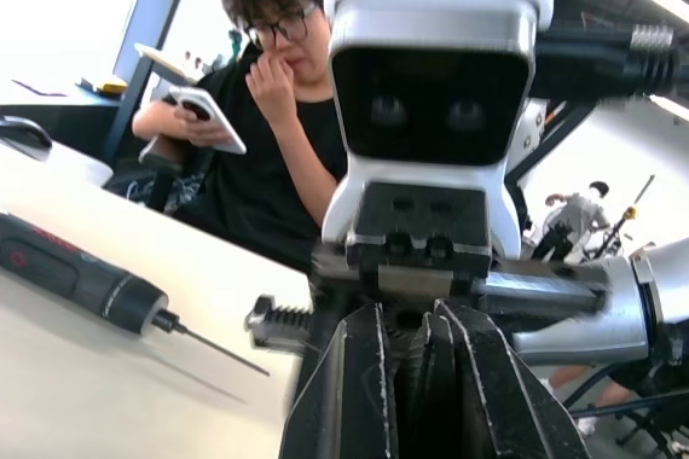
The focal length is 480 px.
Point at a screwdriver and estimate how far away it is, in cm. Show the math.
Position in the image: (23, 248)
Edge pixels: (111, 322), (134, 275)
Span in the image = sqrt((134 - 111)^2 + (322 - 275)^2) = 52 px
Physical span: about 3.6 cm
Depth = focal length * physical span / span in the image = 480 * 3.6 / 52 = 33.2 cm
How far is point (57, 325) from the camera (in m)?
0.323
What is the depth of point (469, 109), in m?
0.104
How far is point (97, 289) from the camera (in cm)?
33.1
